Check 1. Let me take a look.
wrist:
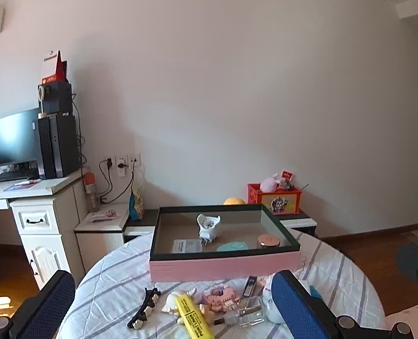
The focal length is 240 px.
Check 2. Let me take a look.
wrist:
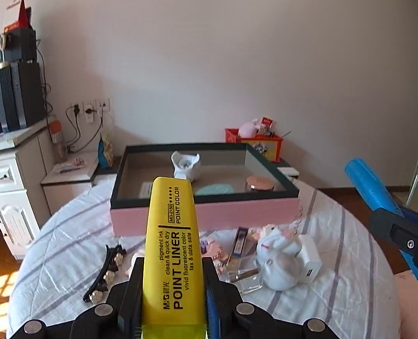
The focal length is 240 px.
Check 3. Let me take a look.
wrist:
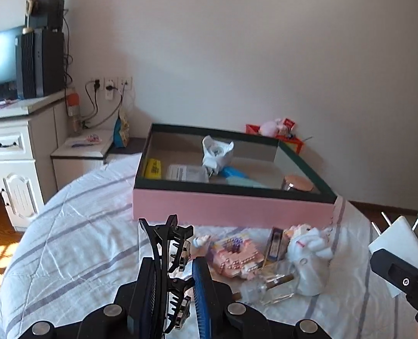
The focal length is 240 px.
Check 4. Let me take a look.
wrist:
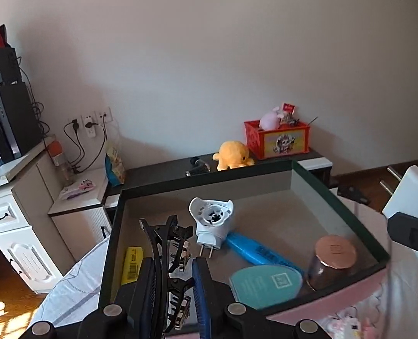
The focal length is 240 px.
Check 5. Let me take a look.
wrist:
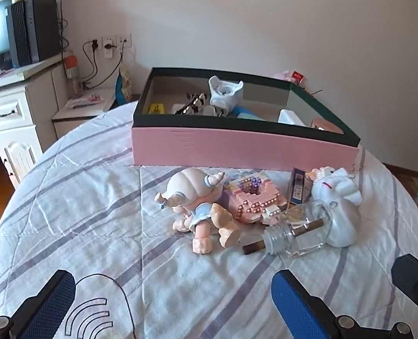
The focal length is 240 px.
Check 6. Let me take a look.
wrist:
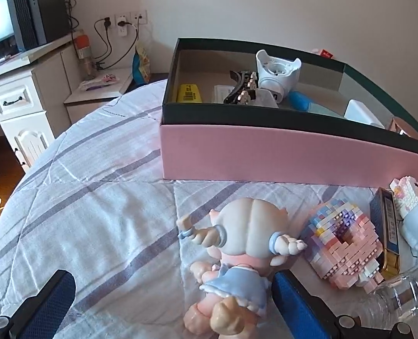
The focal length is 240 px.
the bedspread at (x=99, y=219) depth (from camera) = 13cm
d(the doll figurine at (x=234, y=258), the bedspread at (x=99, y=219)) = 9cm
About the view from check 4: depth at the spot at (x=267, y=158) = 124cm
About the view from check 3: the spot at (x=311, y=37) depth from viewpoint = 130cm
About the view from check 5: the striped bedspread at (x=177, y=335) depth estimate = 11cm
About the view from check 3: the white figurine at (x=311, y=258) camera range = 21cm
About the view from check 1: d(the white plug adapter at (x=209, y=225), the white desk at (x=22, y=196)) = 101cm
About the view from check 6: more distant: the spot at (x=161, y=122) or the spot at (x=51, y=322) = the spot at (x=161, y=122)
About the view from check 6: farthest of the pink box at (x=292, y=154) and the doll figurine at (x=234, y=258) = the pink box
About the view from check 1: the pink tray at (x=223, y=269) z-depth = 39cm
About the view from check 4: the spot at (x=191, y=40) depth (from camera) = 113cm
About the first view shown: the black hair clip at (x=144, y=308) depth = 29cm
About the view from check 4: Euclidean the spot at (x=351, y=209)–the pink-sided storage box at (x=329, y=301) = 20cm
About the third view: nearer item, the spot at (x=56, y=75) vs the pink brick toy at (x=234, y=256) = the pink brick toy at (x=234, y=256)
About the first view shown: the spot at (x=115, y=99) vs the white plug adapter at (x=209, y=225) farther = the spot at (x=115, y=99)
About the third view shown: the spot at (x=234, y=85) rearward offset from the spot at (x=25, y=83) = 53cm
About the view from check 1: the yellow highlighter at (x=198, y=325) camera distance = 25cm
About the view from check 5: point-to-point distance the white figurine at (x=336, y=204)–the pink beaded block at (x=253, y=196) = 7cm
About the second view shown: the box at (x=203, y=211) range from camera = 32cm
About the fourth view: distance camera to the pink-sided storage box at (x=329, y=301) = 16cm
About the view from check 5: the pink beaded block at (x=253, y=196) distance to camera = 19cm
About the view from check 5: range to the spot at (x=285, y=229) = 17cm
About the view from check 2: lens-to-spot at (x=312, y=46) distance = 147cm
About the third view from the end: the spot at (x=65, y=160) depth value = 113cm
